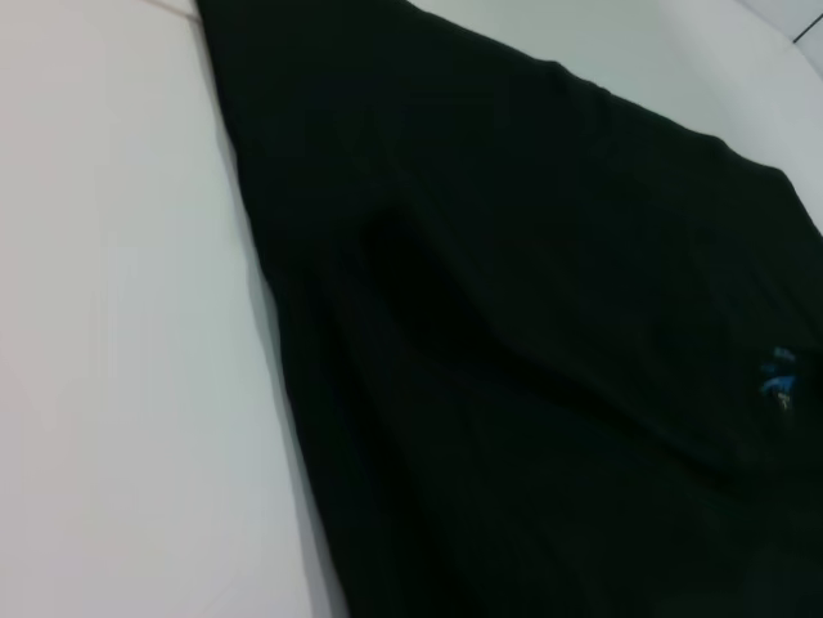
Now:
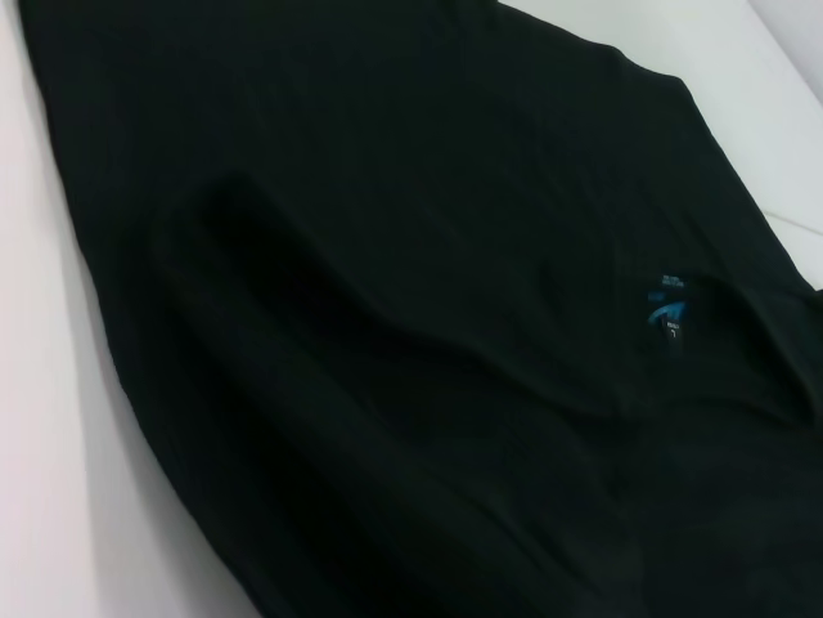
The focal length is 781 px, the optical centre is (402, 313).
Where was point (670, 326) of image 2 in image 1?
[781, 397]
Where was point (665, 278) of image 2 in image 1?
[776, 350]
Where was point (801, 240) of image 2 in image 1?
out of view
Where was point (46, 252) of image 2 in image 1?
[238, 279]
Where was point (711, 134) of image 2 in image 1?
[813, 223]
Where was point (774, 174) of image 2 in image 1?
out of view
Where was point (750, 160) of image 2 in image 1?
out of view
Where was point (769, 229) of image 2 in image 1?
out of view
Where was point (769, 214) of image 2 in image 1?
out of view
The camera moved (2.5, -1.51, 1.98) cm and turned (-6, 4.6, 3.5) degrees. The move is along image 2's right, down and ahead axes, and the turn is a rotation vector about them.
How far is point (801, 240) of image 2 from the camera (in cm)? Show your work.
Same point in image 1: out of view, so can't triangulate
Depth by eye ~ 62.0 cm
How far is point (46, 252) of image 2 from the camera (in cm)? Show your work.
Same point in image 1: (238, 279)
Lens distortion: small
With the camera's turn undone = (238, 279) rotated by (6, -4.6, -3.5) degrees = (165, 207)
Parallax in x = 165 - 46 = 119 px
Pixels from centre = 165 - 402 = -237 px
Depth = (focal length * move right - pixels from centre * move ahead) / parallax = (781 * 2.5 - (-237) * 1.98) / 119 = (1952.5 - (-469.26)) / 119 = 2421.76 / 119 = 20.4 cm
